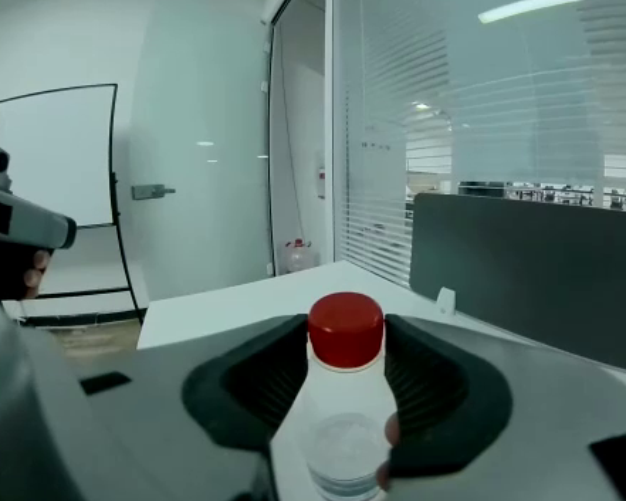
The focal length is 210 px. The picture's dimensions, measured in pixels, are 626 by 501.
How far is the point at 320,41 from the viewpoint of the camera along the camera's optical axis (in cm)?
158.9

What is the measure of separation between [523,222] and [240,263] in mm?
1595

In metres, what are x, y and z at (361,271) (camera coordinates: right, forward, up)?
(0.149, 0.661, -0.069)

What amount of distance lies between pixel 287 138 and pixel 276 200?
1.893ft

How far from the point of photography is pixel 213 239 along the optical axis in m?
1.418

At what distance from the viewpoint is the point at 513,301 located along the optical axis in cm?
28.5

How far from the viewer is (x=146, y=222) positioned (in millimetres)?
1126

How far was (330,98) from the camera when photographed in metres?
0.658

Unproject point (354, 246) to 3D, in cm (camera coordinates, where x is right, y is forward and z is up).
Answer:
(14.4, 74.4, 1.3)

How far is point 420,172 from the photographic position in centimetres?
47.4

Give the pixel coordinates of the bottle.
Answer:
(341,443)

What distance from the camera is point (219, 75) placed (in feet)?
3.660

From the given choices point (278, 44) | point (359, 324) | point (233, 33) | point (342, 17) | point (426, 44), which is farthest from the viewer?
point (278, 44)

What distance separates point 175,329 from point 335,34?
1.052 metres

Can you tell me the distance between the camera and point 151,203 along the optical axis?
1117 mm

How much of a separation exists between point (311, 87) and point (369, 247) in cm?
188.2

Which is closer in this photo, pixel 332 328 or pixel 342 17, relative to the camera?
pixel 332 328

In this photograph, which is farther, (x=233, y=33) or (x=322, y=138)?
(x=322, y=138)
